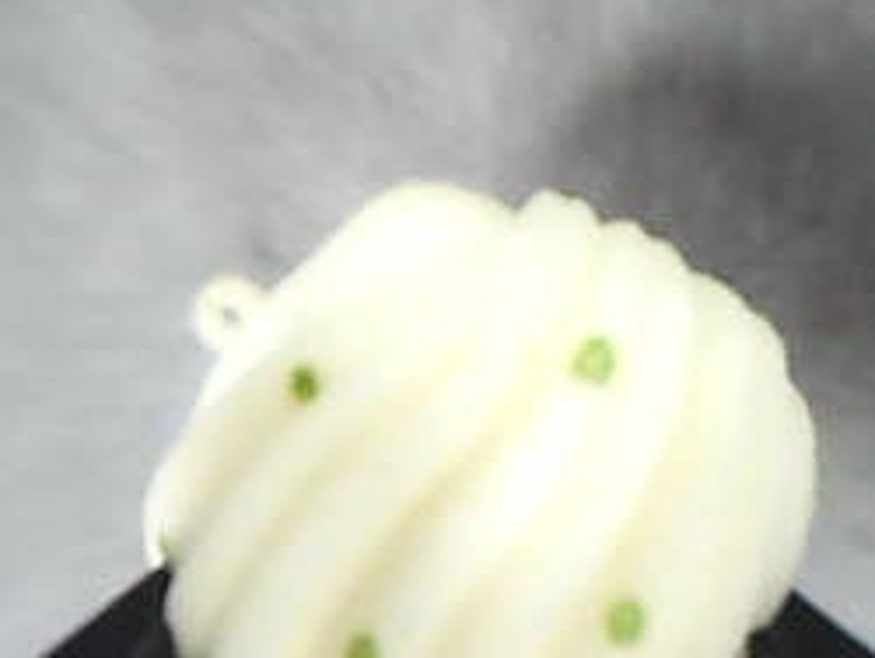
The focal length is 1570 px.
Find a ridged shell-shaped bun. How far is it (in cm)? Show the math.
Location: (484, 484)
Endpoints: (153, 491), (745, 648)
Apparent span = √((745 − 153)² + (648 − 491)²) = 612 px
True span ≈ 4.1 cm
Depth = focal length × true span ÷ apparent span = 1570 × 4.1 ÷ 612 = 10.5 cm
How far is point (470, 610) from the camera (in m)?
0.099
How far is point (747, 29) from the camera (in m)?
0.173
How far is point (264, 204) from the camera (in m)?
0.182
